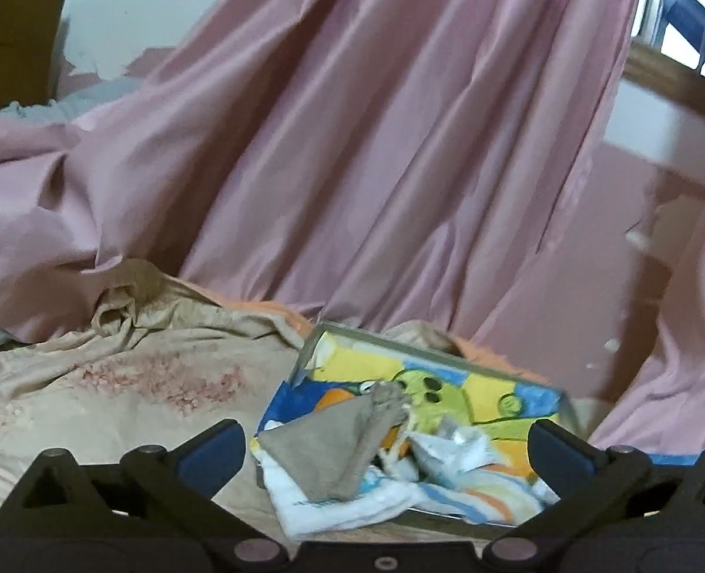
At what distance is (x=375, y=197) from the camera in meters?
0.615

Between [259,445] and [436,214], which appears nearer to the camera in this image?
[259,445]

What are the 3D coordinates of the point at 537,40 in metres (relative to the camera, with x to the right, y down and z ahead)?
(0.248, -0.348, 0.506)

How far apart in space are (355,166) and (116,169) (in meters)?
0.326

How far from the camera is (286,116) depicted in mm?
501

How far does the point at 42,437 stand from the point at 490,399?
532 mm

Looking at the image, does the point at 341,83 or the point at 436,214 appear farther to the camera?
the point at 436,214

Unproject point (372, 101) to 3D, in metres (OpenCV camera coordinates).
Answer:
(0.023, -0.249, 0.560)

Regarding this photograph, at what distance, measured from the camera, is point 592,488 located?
2.75 inches

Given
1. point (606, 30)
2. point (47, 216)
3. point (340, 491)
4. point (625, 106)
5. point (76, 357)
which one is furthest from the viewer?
point (625, 106)

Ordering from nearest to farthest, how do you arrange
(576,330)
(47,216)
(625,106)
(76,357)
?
1. (47,216)
2. (76,357)
3. (625,106)
4. (576,330)

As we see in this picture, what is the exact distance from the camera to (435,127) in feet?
1.637

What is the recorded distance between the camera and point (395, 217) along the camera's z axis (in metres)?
0.548

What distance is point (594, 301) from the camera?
67.4cm

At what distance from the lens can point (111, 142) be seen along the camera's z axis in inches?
16.33

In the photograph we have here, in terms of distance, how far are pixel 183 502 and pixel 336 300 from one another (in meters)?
0.532

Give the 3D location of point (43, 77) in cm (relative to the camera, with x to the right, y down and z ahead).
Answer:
(-88.7, -60.8, 91.9)

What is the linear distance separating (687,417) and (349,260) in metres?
0.582

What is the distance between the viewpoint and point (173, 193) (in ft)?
1.574

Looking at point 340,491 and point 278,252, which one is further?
point 278,252

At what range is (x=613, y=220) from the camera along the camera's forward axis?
635mm

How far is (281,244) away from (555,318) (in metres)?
0.465

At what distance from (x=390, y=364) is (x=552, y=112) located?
40.7 cm
